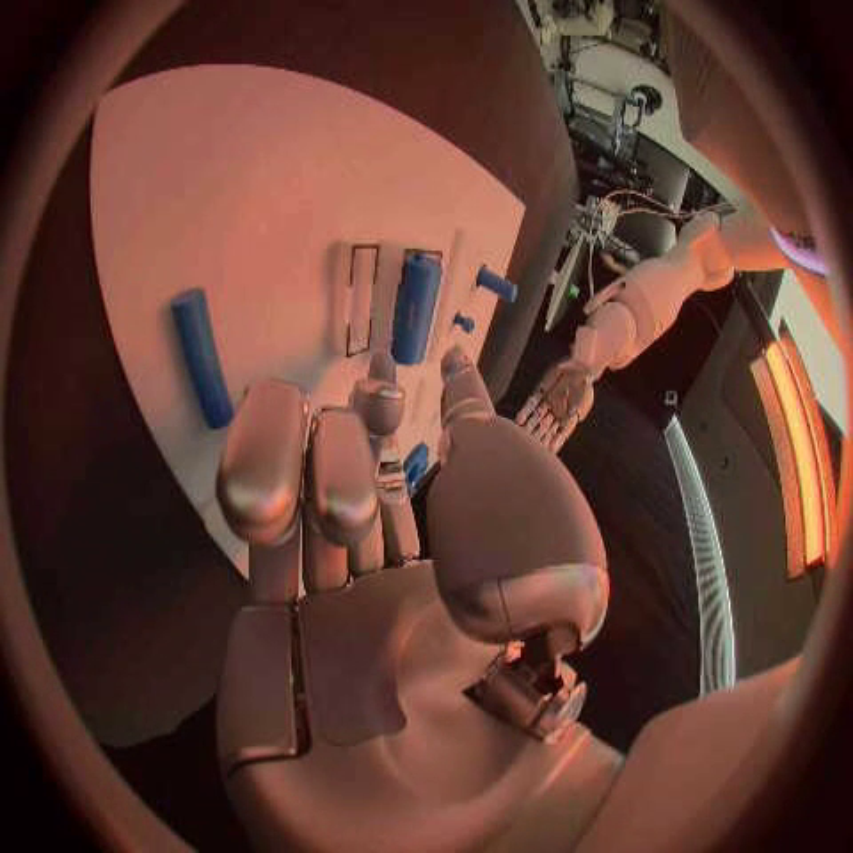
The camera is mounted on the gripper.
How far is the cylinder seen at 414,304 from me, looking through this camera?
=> 0.149 metres
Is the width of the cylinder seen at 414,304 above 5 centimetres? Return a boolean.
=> false
